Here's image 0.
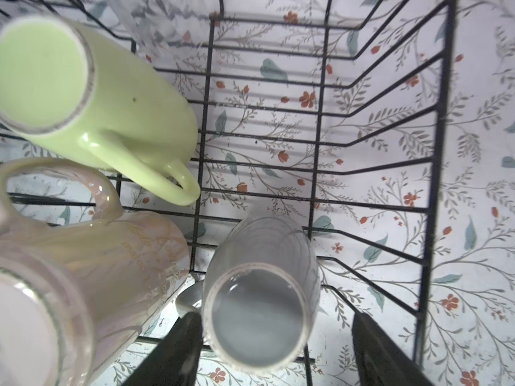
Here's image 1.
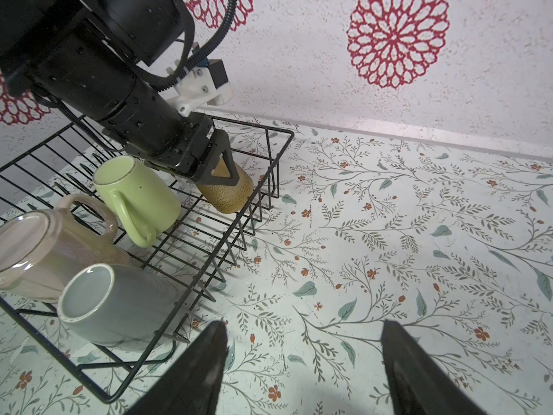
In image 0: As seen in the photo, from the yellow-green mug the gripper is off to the right.
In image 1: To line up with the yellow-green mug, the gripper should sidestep left.
